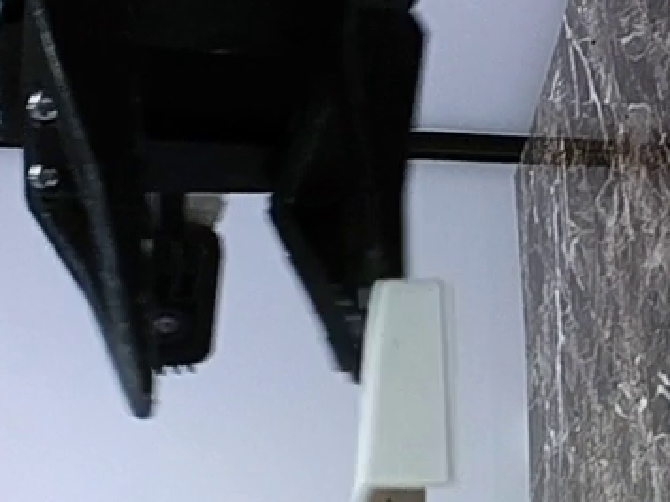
The Euclidean distance from the white battery cover located at 401,380 to pixel 21,401 measures 833 millimeters.
Straight-line distance, pixel 396,12 to pixel 191,245: 100 millimeters.
Pixel 202,378 lies at a distance from pixel 477,200 of about 436 millimeters.
The white battery cover located at 401,380 appears at a camera distance of 81 millimeters.
Of pixel 21,401 and pixel 191,245, the more remote from the camera is pixel 21,401.
The camera is separated from pixel 396,12 by 132 millimeters.
